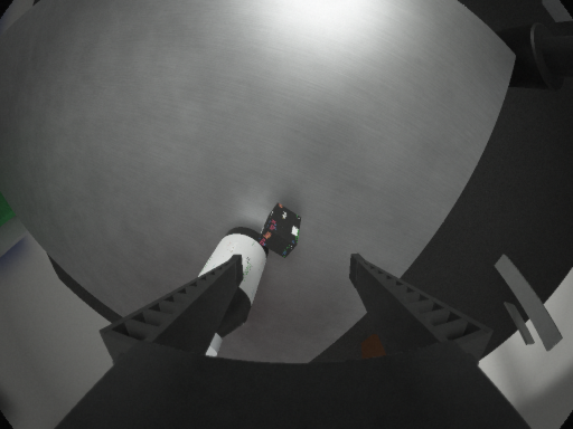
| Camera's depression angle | 61 deg |
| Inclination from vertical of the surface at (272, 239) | 89 deg |
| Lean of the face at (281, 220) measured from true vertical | 0 deg |
